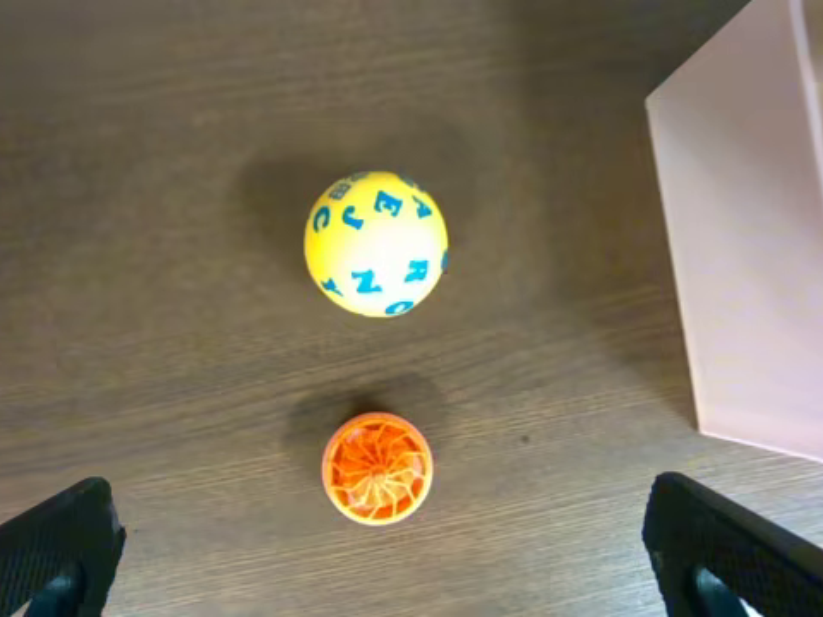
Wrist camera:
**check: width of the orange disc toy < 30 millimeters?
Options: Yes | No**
No

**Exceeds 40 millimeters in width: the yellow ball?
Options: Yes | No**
Yes

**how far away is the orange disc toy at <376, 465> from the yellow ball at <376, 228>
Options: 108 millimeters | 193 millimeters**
108 millimeters

